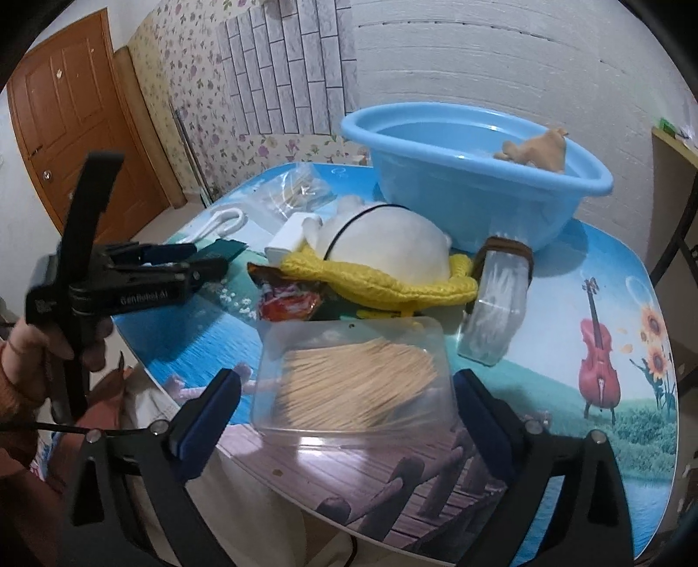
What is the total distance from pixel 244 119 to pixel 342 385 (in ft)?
4.106

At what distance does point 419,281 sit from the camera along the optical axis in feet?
0.413

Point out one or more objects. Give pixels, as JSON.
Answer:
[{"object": "clear toothpick box", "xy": [354, 375]}]

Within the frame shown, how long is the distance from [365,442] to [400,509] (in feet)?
0.131

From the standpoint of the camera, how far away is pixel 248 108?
893 mm

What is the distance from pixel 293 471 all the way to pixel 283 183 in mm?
254

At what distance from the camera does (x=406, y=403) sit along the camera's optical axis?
0.115 meters

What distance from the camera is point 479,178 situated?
130 mm

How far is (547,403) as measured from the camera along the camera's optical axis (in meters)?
0.115

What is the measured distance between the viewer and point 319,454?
118mm

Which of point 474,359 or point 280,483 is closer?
point 280,483

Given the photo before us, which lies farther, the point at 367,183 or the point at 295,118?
the point at 295,118

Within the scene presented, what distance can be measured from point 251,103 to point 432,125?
0.975 meters

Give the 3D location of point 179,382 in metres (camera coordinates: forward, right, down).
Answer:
(0.152, -0.115, 0.061)

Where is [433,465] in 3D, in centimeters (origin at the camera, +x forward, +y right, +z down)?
(10.7, 4.3, 8.4)

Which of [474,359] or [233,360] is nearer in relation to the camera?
[474,359]

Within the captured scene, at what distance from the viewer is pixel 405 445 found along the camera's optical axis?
4.60 inches

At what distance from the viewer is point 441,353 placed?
0.408 feet
